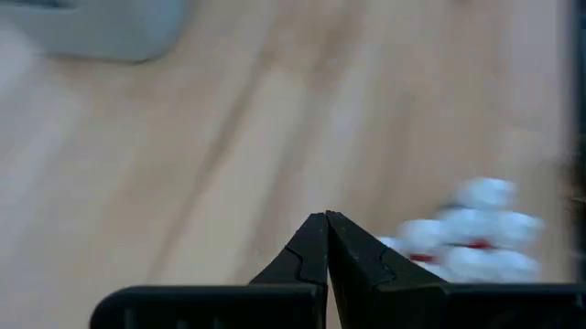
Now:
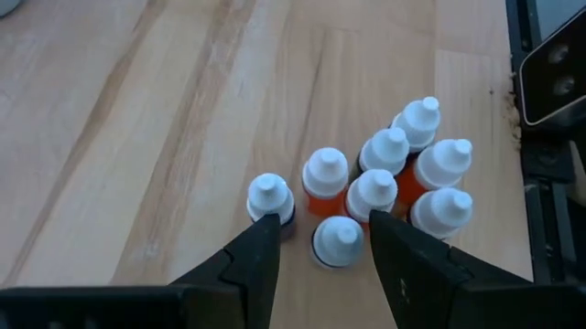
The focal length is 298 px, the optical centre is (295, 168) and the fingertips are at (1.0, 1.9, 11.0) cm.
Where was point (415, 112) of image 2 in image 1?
[485, 192]
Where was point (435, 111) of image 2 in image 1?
[502, 192]
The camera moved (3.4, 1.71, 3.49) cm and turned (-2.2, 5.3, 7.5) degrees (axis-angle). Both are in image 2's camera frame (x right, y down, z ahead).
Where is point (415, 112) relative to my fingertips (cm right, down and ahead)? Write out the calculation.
Same point in image 1: (485, 192)
Lens distortion: small
Corrected for the turn = (485, 192) rotated by (2.2, -5.3, -7.5) degrees = (449, 158)
Shift in y = 158 - 112 = 46 px
Pixels from centre = 158 - 168 = -10 px
Depth = (focal length * move down - pixels from centre * move ahead) / shift = (298 * 1.71 - (-10) * 3.49) / 46 = (509.58 - (-34.9)) / 46 = 544.48 / 46 = 11.8 cm
Right of the camera = (x - centre x) * depth / focal length = (415 - 295) * 11.8 / 298 = 4.8 cm
Down from the camera = (y - centre y) * depth / focal length = (112 - 168) * 11.8 / 298 = -2.2 cm
From the fingertips = (right, down, depth) - fingertips = (4.8, -2.2, 11.8) - (1.0, 1.9, 11.0) = (3.8, -4.1, 0.8) cm
Would the fingertips close on that exact spot? no
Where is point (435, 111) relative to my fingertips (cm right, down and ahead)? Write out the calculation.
Same point in image 1: (502, 192)
Lens distortion: small
Corrected for the turn = (502, 192) rotated by (2.2, -5.3, -7.5) degrees = (464, 156)
Shift in y = 156 - 111 = 45 px
Pixels from centre = 156 - 168 = -12 px
Depth = (focal length * move down - pixels from centre * move ahead) / shift = (298 * 1.71 - (-12) * 3.49) / 45 = (509.58 - (-41.88)) / 45 = 551.46 / 45 = 12.3 cm
Right of the camera = (x - centre x) * depth / focal length = (435 - 295) * 12.3 / 298 = 5.8 cm
Down from the camera = (y - centre y) * depth / focal length = (111 - 168) * 12.3 / 298 = -2.4 cm
From the fingertips = (right, down, depth) - fingertips = (5.8, -2.4, 12.3) - (1.0, 1.9, 11.0) = (4.8, -4.3, 1.3) cm
Would the fingertips close on that exact spot? no
